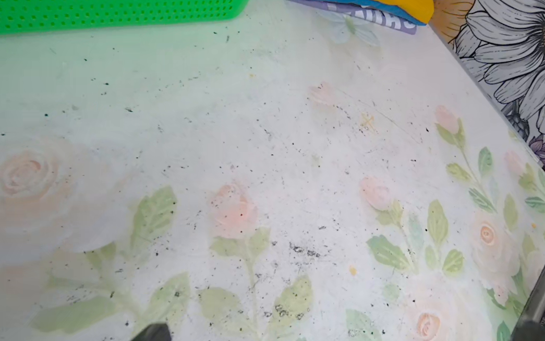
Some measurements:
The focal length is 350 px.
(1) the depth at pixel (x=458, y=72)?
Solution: The image puts pixel (x=458, y=72) at a depth of 0.527 m.
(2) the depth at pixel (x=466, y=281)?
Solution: The image puts pixel (x=466, y=281) at a depth of 0.375 m.
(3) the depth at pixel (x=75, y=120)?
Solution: The image puts pixel (x=75, y=120) at a depth of 0.332 m.
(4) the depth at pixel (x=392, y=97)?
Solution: The image puts pixel (x=392, y=97) at a depth of 0.456 m.
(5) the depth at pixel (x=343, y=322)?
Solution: The image puts pixel (x=343, y=322) at a depth of 0.323 m.
